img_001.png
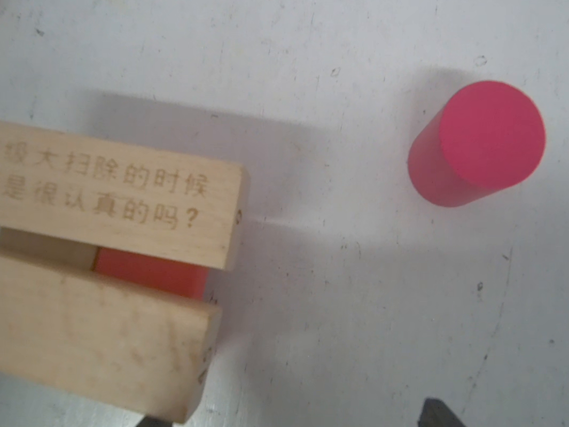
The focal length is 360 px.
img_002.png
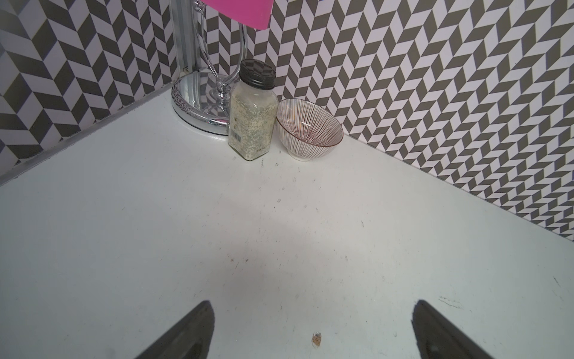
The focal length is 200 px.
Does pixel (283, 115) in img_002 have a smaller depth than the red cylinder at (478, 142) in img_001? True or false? false
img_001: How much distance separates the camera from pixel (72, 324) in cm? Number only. 8.5
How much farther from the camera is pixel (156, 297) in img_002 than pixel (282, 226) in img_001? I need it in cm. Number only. 4.8
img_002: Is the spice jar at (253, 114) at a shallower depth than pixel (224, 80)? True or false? true
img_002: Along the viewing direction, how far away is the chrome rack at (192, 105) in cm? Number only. 31.3
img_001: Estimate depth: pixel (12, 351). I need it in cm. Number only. 8.5
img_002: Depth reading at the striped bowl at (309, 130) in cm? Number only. 36.8
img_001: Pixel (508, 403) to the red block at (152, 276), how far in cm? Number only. 12.1
